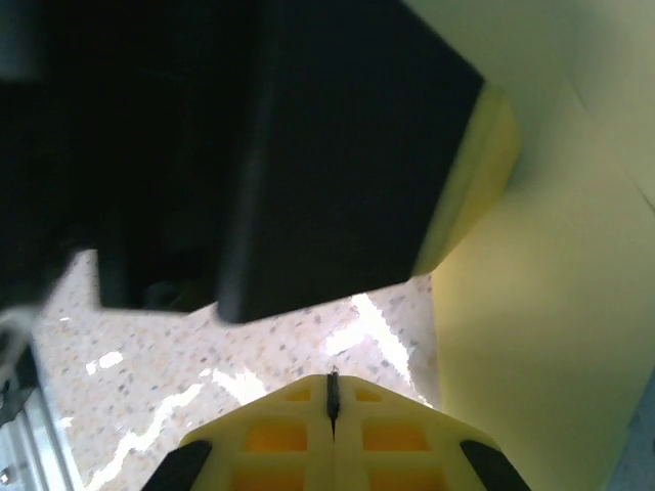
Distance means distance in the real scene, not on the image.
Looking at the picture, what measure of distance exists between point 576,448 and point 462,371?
2.9 cm

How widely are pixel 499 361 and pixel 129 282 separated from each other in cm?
8.5

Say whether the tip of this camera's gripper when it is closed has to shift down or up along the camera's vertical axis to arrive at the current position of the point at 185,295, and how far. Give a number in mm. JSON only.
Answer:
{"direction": "up", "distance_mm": 27}

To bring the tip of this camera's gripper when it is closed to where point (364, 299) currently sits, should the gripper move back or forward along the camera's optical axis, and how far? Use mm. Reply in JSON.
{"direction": "forward", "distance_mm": 26}

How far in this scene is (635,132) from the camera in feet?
0.274

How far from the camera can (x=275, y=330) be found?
0.454ft

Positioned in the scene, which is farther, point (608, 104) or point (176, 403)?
point (176, 403)

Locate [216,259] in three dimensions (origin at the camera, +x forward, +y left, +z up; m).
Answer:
(0.067, 0.019, -0.002)

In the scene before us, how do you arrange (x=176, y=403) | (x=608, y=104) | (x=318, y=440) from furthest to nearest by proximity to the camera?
(x=176, y=403)
(x=608, y=104)
(x=318, y=440)

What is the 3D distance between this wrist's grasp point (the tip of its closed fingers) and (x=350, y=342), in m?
0.030

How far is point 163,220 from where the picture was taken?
6.2 cm

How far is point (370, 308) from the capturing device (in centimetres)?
11.8

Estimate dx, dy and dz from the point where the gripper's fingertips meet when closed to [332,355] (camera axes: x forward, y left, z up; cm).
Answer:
(3.3, 0.0, 0.1)

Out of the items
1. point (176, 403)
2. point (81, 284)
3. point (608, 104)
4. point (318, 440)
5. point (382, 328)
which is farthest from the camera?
point (81, 284)

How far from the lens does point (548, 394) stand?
9.2cm

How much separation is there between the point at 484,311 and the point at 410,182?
0.053 metres

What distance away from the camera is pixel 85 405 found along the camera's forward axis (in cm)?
21.3

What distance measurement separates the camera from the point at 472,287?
0.102m

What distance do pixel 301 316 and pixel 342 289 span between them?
0.065 metres

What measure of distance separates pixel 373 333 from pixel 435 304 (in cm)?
2.1

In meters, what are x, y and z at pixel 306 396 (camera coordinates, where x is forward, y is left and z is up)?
(0.081, 0.005, -0.030)

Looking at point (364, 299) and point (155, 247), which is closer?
point (155, 247)

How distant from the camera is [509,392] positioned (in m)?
0.097

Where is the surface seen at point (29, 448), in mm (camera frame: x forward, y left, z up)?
(253, 191, -127)

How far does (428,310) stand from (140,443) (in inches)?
6.13

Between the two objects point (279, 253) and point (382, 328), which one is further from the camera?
point (382, 328)

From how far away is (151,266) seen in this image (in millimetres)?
66
